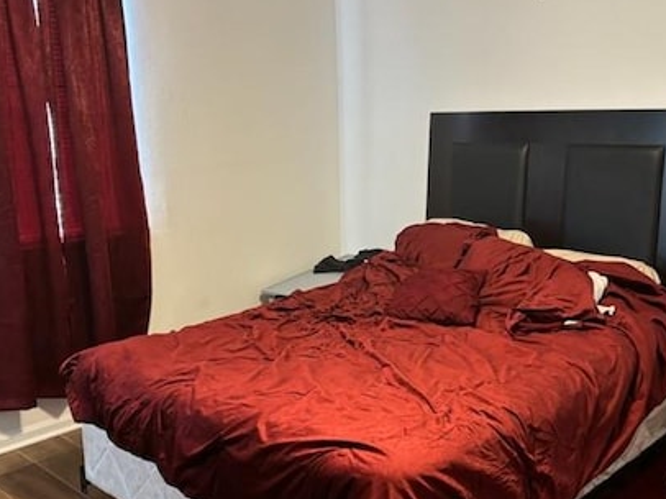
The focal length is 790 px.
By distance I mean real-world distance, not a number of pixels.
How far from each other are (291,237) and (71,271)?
134 centimetres

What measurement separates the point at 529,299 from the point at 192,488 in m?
1.47

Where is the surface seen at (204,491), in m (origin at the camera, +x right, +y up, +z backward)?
(-0.37, -0.69, -2.25)

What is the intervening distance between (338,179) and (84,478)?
2.32 metres

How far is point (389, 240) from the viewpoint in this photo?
4513mm

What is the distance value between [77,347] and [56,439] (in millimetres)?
417

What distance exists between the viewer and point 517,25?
3.73 m

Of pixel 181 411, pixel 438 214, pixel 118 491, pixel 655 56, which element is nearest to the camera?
pixel 181 411

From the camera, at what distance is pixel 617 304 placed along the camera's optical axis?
3042 mm

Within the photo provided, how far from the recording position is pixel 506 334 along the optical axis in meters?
2.89

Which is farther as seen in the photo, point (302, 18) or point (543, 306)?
point (302, 18)

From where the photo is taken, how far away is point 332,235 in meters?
4.72

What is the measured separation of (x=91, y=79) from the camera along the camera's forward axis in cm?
347

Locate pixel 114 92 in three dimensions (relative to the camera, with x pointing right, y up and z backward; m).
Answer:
(-0.97, 0.70, -3.57)

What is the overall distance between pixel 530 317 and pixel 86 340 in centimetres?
197

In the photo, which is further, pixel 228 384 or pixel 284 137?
pixel 284 137

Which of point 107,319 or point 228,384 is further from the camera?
point 107,319

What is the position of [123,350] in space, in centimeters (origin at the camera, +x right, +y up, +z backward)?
(-73, -35, -278)

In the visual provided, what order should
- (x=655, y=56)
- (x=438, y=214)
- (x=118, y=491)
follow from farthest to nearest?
1. (x=438, y=214)
2. (x=655, y=56)
3. (x=118, y=491)

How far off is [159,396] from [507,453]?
3.48ft

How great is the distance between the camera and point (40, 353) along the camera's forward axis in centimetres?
346

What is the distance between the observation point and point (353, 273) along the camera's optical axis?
366 centimetres

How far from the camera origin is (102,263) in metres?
3.53
